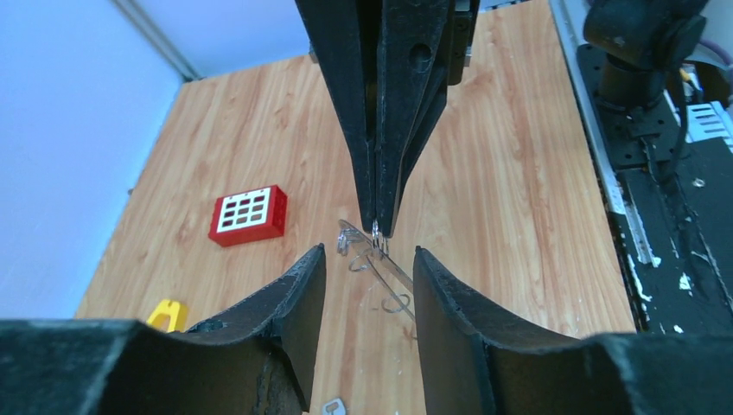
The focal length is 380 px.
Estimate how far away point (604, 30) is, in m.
0.352
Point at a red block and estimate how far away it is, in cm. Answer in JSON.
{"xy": [248, 220], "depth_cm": 48.4}
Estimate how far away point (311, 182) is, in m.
0.527
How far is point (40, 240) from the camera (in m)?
0.530
